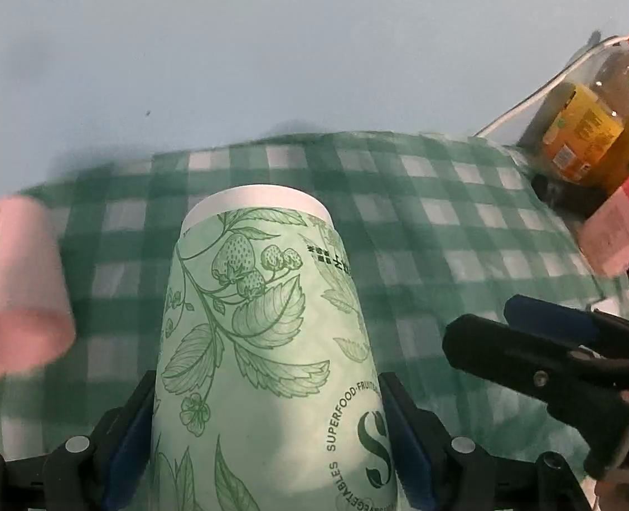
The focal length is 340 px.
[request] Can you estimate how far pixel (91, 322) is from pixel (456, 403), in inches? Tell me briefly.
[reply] Taking depth into account, pixel (456, 403) and pixel (91, 322) are 10.1 inches apart.
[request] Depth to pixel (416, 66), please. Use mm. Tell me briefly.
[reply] The estimated depth of pixel (416, 66) from the camera is 281 millimetres.
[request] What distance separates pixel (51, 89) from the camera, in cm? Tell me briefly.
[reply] The range from the camera to pixel (51, 89) is 17.9 centimetres.
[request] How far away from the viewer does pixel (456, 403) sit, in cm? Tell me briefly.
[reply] The distance between the lens and pixel (456, 403) is 21.3 centimetres.
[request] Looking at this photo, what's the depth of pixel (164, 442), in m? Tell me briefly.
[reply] In camera coordinates, pixel (164, 442) has a depth of 0.068 metres.
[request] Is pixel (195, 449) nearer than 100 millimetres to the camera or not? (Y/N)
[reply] Y
